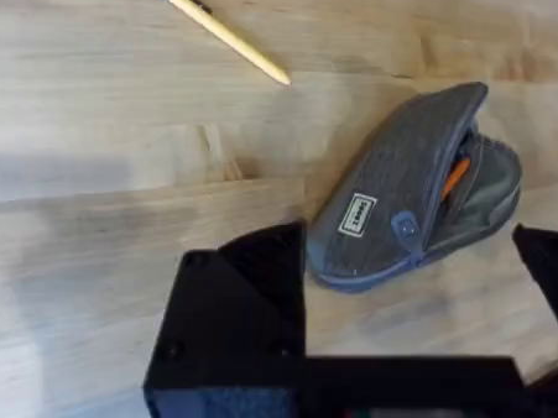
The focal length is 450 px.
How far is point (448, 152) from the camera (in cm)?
35.8
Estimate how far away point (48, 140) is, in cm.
29.8
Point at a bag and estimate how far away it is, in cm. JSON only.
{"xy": [384, 230], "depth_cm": 35.3}
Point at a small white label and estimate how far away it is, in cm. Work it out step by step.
Location: (363, 203)
Edge pixels: (348, 235), (365, 195)
Apparent span = sqrt((365 - 348)**2 + (235 - 195)**2) = 43 px
Physical span ~ 3.6 cm
Distance = focal length * physical span / apparent span = 450 * 3.6 / 43 = 37.7 cm
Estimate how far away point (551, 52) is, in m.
0.610
